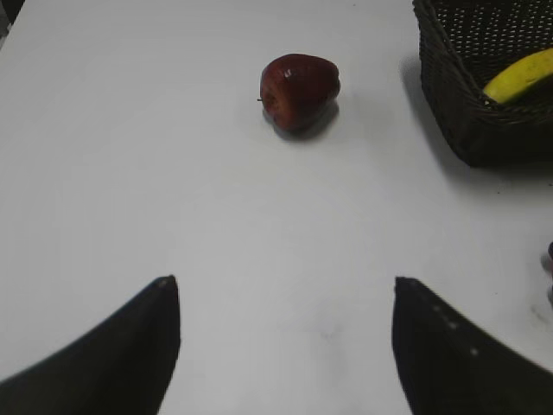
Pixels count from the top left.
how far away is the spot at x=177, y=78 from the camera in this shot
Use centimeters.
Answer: It's about 50.4 cm away.
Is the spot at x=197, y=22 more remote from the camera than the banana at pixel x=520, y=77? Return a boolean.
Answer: true
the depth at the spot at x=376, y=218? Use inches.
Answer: Maybe 15.6 in.
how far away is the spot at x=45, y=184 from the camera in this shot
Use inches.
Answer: That's 16.5 in.
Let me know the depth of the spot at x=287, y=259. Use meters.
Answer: Depth: 0.374 m.
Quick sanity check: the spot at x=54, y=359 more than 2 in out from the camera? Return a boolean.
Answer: true
